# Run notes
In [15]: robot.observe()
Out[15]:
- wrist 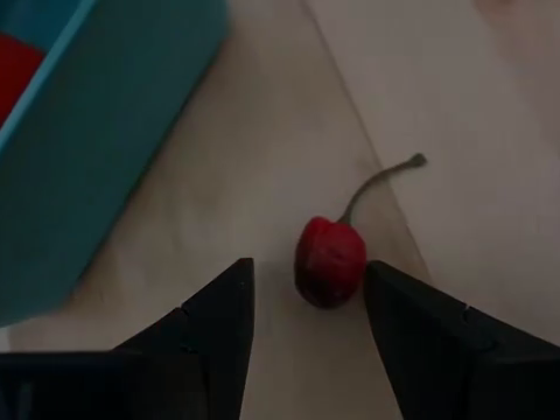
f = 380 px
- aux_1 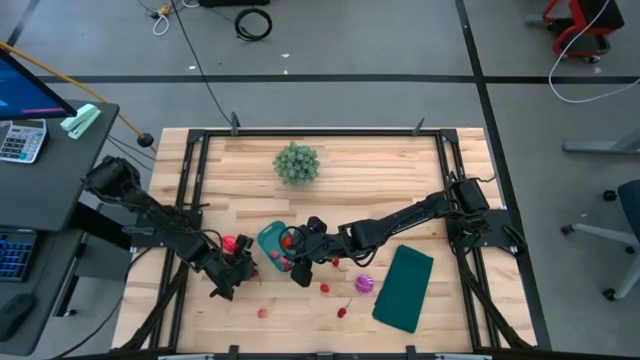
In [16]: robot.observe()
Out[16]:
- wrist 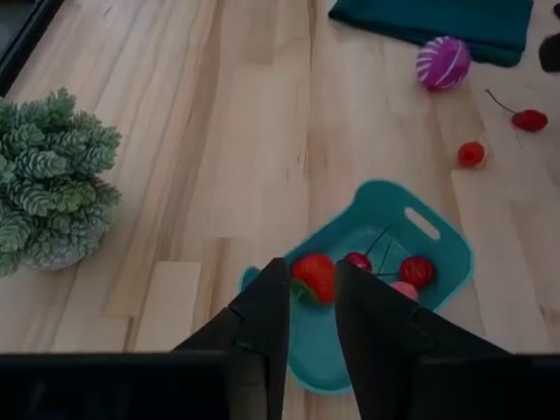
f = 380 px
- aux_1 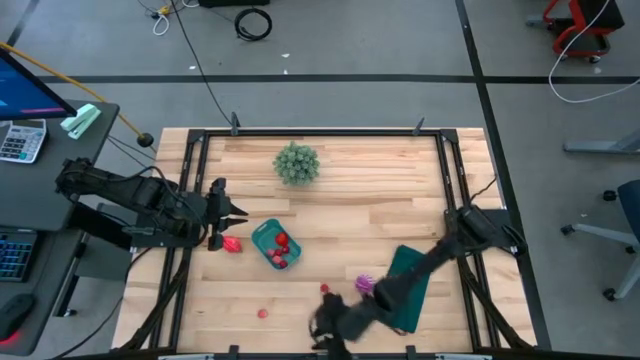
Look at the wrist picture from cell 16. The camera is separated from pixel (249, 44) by 50 cm.
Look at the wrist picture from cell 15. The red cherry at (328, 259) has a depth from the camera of 10 cm.
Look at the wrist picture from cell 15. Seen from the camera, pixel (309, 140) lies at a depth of 12 cm.
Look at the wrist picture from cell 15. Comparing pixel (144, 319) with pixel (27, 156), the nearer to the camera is pixel (27, 156).
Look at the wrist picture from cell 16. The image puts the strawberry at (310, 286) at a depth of 29 cm.
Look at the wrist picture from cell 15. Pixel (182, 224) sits 12 cm from the camera.
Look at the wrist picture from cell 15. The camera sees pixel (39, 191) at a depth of 8 cm.
